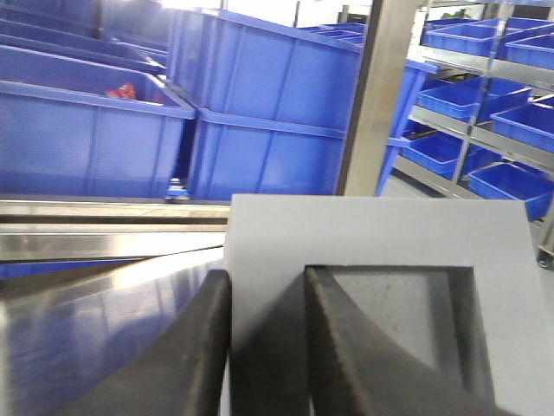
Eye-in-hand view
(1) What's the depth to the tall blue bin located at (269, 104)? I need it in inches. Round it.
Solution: approximately 30 in
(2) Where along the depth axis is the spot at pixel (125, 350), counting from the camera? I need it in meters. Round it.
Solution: approximately 0.49 m
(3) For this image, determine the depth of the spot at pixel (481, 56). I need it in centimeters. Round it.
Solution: approximately 266 cm
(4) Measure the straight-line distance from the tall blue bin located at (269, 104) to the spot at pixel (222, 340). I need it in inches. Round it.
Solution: approximately 27 in
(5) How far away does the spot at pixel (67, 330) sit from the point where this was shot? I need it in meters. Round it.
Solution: approximately 0.51 m
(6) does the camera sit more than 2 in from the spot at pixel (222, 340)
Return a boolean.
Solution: true
